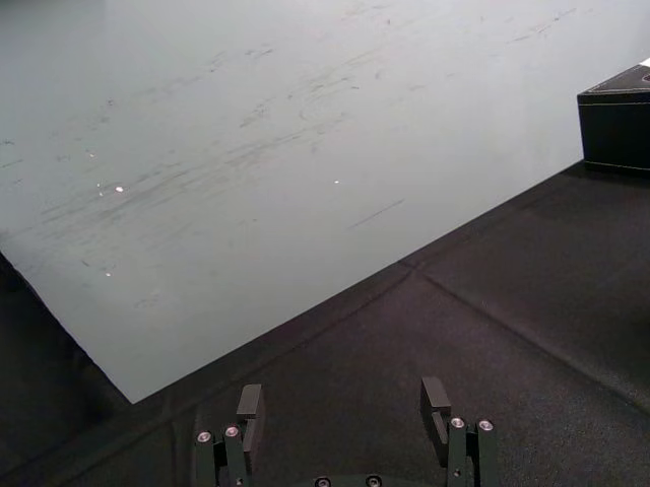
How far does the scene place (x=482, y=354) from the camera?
366 millimetres

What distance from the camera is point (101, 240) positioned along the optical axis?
62.1 cm

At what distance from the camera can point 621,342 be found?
0.296 metres

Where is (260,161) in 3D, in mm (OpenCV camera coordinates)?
(-108, -130, 640)

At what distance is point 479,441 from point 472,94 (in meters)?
0.701

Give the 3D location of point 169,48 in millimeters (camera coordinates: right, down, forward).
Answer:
(-231, -284, 579)

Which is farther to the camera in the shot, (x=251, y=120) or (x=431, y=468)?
(x=251, y=120)

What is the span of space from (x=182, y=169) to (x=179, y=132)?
0.183 feet

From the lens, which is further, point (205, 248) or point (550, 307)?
point (205, 248)

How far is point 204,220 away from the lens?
64.4 centimetres

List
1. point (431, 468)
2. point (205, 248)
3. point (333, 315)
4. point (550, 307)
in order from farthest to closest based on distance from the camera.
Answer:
point (205, 248)
point (333, 315)
point (550, 307)
point (431, 468)

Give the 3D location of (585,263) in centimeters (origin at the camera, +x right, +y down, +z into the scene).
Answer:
(25.8, 2.0, 40.1)

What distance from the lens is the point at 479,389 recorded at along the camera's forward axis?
332 mm

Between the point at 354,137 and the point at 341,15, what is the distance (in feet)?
0.602

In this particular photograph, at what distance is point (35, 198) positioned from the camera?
1.955 ft

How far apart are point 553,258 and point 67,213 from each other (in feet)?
2.180

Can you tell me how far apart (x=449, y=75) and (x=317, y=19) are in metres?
0.244

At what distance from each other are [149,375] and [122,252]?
0.738 ft

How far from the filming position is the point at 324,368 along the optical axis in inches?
17.85

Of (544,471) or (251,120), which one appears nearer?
(544,471)

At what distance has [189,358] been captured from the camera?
70.0 centimetres

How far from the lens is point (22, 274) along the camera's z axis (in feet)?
2.018

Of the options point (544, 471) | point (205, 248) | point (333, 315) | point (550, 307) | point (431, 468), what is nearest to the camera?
point (544, 471)
